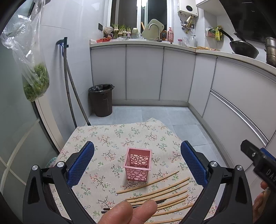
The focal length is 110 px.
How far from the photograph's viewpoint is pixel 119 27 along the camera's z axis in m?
1.29

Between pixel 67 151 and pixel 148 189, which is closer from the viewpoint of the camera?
pixel 148 189

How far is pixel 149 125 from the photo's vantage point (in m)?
0.56

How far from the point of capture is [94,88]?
108.4cm

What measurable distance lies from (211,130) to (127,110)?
3.097ft

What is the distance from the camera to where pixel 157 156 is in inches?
15.68

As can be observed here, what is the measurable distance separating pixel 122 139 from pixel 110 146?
0.227ft

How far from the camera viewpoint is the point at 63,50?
0.41 m

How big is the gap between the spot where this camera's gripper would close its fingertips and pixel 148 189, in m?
0.27

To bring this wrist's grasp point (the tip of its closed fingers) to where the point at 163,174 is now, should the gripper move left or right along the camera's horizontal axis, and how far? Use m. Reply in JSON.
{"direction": "right", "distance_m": 0.093}

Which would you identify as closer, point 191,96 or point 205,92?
point 205,92

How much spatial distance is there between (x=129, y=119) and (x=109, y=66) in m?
0.62

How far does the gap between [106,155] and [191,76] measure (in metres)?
1.24

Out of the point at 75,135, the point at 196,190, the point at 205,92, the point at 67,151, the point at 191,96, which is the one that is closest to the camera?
the point at 196,190

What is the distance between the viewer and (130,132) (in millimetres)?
516

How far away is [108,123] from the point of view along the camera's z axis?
101.9 cm

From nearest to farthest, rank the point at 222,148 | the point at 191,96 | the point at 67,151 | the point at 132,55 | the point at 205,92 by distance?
the point at 67,151
the point at 222,148
the point at 205,92
the point at 132,55
the point at 191,96

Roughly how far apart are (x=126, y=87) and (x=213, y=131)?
1042mm

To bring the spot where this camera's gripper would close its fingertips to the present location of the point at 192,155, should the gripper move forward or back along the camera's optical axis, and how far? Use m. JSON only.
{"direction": "back", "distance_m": 0.047}

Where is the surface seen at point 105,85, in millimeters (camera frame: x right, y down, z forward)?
(-361, -299, 1124)

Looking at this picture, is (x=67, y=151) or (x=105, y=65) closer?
(x=67, y=151)

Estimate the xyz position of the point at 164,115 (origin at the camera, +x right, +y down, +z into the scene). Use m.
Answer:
(0.291, 0.033, 1.178)

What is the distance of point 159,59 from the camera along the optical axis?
40.81 inches

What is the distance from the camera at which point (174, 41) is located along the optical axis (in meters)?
1.35

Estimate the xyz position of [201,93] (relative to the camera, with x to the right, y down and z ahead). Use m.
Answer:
(0.681, -0.209, 0.992)

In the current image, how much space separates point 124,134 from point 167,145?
21.0cm

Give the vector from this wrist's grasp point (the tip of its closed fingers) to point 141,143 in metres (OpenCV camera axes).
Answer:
(0.015, 0.104, 0.332)
